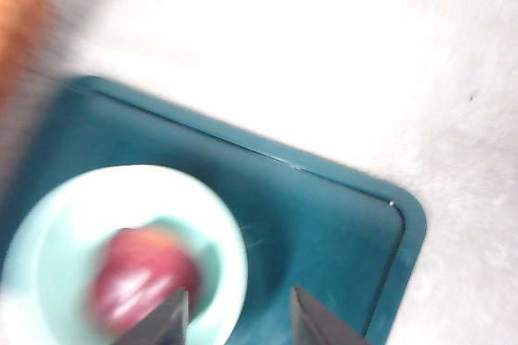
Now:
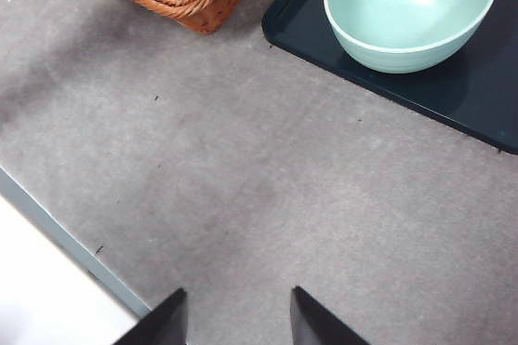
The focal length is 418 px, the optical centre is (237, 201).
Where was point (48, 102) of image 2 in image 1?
out of view
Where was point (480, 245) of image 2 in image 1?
out of view
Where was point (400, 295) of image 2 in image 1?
out of view
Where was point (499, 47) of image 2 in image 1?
[278, 282]
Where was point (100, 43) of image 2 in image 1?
out of view
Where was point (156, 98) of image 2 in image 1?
out of view
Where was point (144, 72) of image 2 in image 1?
out of view
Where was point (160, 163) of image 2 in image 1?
out of view
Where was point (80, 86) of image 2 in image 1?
out of view
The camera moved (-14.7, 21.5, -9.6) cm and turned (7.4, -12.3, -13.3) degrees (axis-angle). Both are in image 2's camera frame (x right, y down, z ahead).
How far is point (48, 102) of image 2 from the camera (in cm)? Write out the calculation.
Match in image 1: out of view, so can't triangulate
Depth: about 45.7 cm
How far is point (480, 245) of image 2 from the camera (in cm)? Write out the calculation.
Match in image 1: out of view, so can't triangulate
Depth: about 28.8 cm
